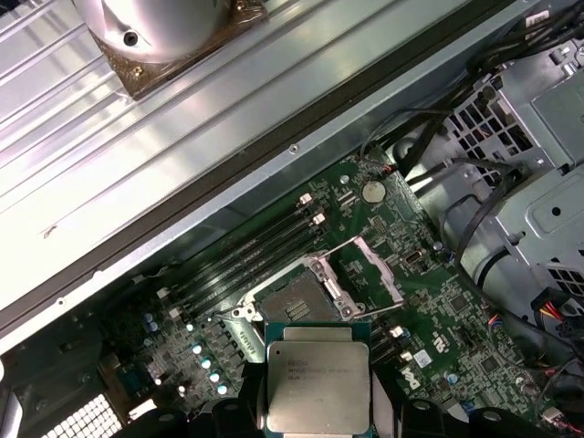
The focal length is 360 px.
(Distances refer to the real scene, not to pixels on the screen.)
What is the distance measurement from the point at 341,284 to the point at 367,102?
182mm

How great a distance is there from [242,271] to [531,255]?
22.1 cm

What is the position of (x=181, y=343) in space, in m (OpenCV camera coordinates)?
(-0.099, 0.107, 0.322)

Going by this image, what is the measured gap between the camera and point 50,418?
0.232 metres

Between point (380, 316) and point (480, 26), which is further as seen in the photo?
point (380, 316)

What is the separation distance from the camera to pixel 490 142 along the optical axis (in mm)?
288

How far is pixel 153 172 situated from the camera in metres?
0.360

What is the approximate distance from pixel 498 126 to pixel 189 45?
281mm

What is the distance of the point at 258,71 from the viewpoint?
0.360 meters

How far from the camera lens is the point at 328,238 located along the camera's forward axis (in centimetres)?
32.2

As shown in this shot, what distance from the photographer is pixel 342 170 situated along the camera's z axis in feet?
1.067

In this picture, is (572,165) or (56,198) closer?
(572,165)

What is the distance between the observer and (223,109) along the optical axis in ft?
1.180

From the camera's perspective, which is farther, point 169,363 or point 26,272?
point 26,272

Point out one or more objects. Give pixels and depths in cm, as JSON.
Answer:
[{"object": "cpu cover", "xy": [369, 272], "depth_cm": 32.0}]

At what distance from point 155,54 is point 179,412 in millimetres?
335

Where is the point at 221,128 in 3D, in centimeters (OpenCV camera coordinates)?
(-7.0, -9.5, 35.9)

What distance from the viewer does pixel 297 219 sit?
1.050 feet
